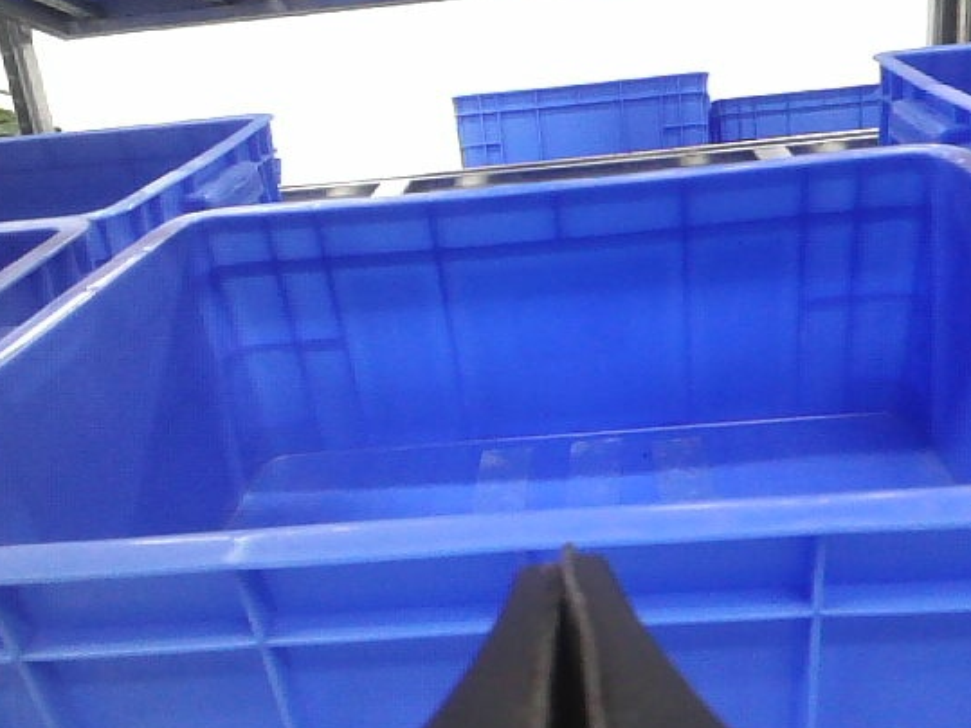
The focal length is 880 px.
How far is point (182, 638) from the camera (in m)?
0.225
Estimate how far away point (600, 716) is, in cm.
7.8
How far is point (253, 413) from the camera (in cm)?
53.3
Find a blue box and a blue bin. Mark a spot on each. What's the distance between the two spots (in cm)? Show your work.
Blue box: pixel (836, 109), depth ≈ 167.6 cm
Blue bin: pixel (642, 112), depth ≈ 141.8 cm
Difference across the image ≈ 40.0 cm
Depth difference = 167.6 - 141.8 = 25.8 cm
Total distance = √(difference across the image² + depth difference²) = √(40.0² + 25.8²) = 47.6 cm
